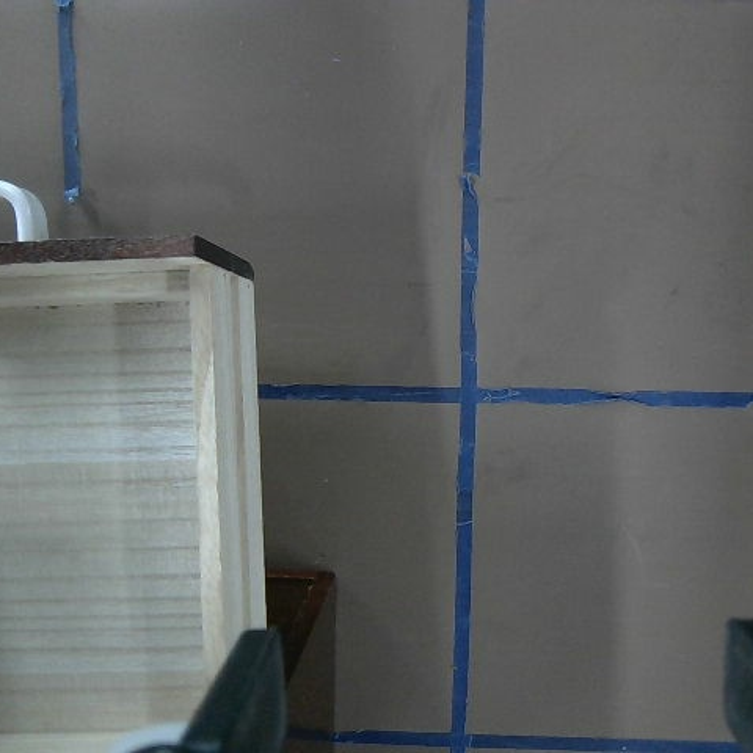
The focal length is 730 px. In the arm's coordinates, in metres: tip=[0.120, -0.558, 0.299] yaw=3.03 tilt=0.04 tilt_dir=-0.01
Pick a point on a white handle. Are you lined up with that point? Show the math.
White handle: pixel (30, 218)
Where the gripper would land: (482, 422)
Error right in the image ≈ -0.201 m
Error up in the image ≈ 0.115 m
Image right, in the arm's axes = (cos(yaw), sin(yaw)) = (cos(3.03), sin(3.03)) = (-0.994, 0.111)
Image up, in the arm's axes = (-sin(yaw), cos(yaw)) = (-0.111, -0.994)
Move = error right × image right + error up × image up = -0.201 × (-0.994, 0.111) + 0.115 × (-0.111, -0.994) = (0.187, -0.137) m
New position = tip + move = (0.120, -0.558) + (0.187, -0.137) = (0.307, -0.695) m
Distance to move = √(0.187² + (-0.137)²) = 0.232 m
Lined up (within 0.02 m)? 0.232 ≥ 0.02, so no
